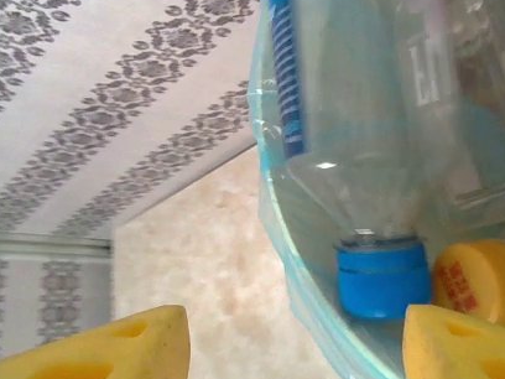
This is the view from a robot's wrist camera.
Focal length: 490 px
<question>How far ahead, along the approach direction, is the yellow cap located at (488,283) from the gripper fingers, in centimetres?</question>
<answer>4.4 cm</answer>
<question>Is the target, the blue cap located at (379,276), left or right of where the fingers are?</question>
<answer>Right</answer>
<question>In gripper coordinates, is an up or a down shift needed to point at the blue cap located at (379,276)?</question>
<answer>Down</answer>
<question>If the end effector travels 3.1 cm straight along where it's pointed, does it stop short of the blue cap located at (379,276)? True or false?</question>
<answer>True</answer>
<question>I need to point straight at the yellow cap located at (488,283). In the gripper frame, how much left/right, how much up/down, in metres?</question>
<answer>Right by 0.058 m; down by 0.028 m</answer>
